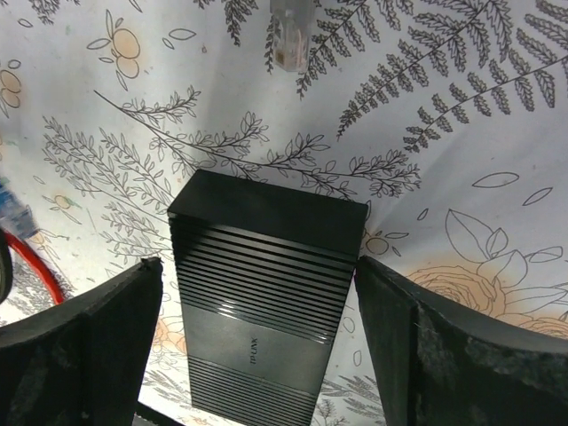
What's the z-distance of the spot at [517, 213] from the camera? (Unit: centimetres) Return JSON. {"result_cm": 12.9}
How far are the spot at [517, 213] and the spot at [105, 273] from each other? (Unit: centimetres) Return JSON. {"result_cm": 19.6}
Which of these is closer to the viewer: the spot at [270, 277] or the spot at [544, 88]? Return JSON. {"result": "spot at [544, 88]"}
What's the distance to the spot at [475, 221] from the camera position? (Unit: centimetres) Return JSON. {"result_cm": 13.4}
